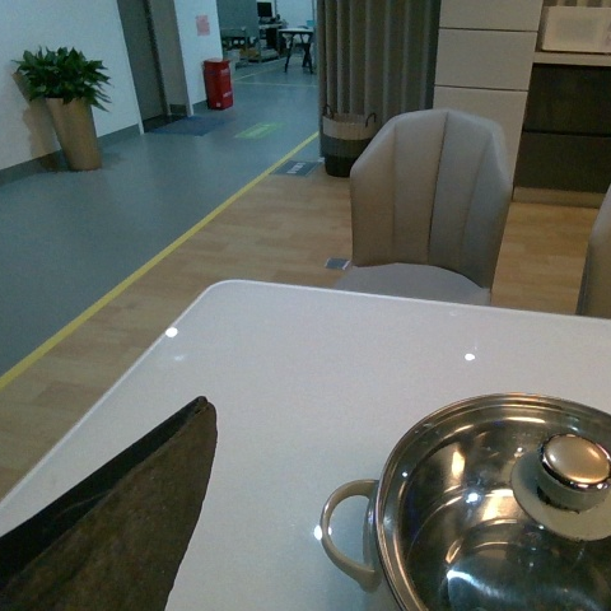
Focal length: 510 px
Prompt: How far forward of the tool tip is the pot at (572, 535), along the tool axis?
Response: 110 millimetres or so.

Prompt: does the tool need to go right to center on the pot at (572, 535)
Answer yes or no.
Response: Yes

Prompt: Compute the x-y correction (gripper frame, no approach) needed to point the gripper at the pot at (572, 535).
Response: Go 103 millimetres to the right and 186 millimetres down.

